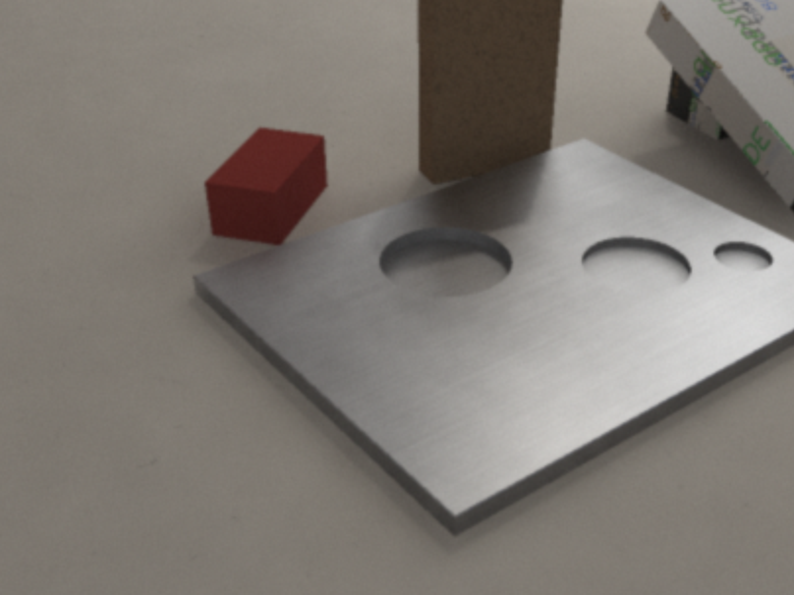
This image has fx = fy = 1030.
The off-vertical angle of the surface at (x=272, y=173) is 90 deg.
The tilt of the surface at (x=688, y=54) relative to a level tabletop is 89 deg.
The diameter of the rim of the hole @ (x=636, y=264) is 44mm.
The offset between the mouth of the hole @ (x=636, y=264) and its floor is 4mm.
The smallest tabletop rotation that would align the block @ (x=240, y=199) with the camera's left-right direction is 73 deg.
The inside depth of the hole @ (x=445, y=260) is 6mm.
